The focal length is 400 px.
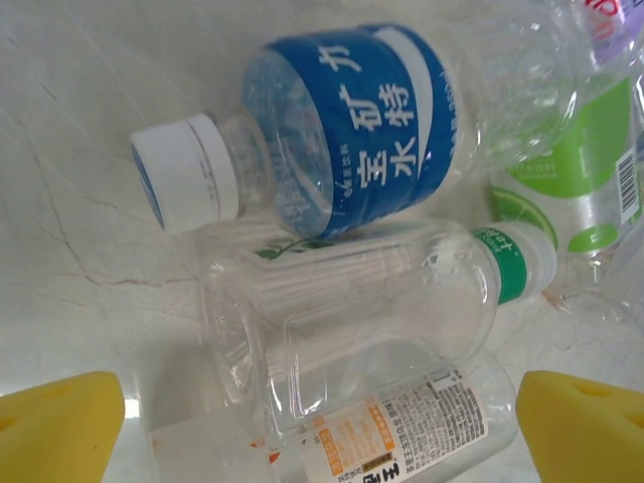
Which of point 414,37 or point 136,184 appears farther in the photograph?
point 136,184

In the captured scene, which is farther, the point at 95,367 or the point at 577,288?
the point at 577,288

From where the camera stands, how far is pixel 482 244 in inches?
6.46

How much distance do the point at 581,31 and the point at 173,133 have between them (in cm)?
17.5

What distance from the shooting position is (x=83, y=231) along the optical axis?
131 millimetres

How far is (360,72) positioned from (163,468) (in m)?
0.142

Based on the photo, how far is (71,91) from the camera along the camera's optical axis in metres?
0.123

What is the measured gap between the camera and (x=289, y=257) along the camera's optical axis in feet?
0.402

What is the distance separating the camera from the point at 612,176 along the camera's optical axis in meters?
0.181

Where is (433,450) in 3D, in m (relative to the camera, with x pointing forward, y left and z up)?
(0.149, -0.044, -0.079)

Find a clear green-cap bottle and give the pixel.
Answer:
[372, 311]

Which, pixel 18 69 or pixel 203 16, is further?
pixel 203 16

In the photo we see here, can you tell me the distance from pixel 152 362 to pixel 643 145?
244mm

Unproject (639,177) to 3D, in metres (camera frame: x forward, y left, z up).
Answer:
(0.193, -0.160, 0.032)

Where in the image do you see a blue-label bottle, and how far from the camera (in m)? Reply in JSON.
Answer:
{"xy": [343, 131], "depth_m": 0.100}

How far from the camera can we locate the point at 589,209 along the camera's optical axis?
7.21 inches

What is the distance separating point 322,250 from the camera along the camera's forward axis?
0.127m

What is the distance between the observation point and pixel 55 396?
7.6 centimetres

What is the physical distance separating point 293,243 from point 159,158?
51 mm
